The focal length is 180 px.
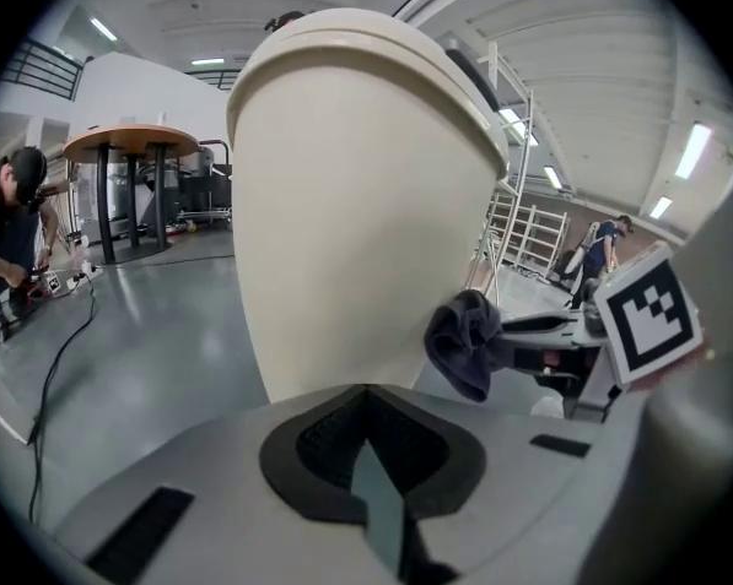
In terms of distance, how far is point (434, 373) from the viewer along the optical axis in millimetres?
399

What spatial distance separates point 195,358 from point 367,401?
1.414 feet

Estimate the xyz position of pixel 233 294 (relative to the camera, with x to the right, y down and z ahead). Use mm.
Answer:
(-464, 9, 566)

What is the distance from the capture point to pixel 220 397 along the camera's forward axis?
0.823 ft

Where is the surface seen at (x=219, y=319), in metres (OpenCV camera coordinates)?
(-0.415, 0.077, 0.437)

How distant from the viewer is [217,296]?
53.8cm

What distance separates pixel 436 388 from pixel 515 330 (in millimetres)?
246

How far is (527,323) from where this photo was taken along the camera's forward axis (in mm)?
174

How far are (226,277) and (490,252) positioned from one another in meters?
1.63

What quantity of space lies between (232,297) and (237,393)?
0.39m

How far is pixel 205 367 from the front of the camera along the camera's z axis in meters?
0.29

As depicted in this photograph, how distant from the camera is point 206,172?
162.5cm

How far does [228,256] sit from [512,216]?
6.456 feet

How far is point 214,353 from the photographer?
332 mm

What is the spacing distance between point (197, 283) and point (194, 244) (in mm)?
770

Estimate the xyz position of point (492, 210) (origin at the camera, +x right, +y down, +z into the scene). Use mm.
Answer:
(693, -449, 853)

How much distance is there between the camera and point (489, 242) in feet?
3.90

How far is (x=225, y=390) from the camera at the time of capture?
267mm
